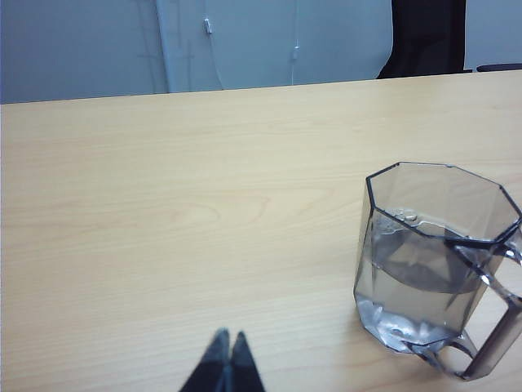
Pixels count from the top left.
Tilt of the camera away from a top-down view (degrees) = 57
